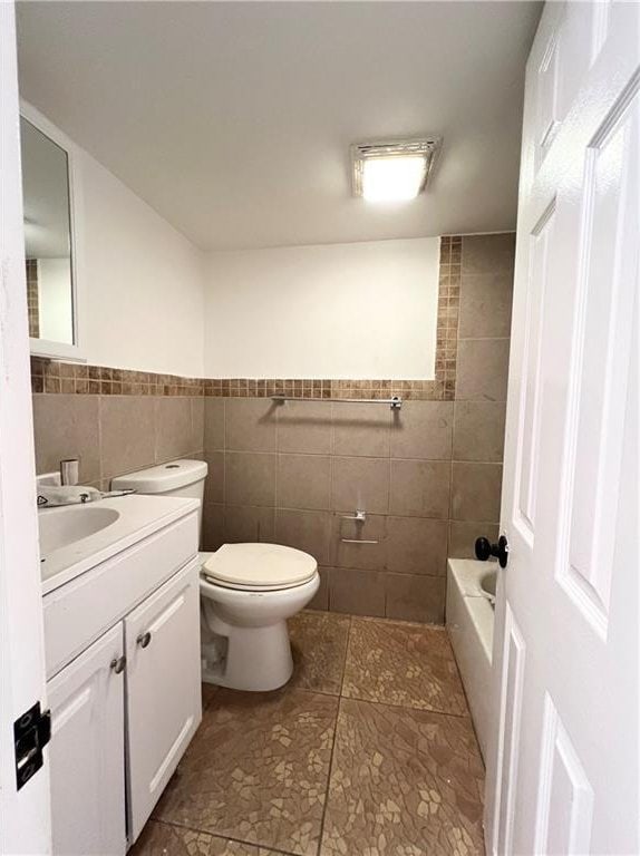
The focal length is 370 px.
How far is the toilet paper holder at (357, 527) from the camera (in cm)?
200.2
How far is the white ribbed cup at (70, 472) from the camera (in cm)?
123.9
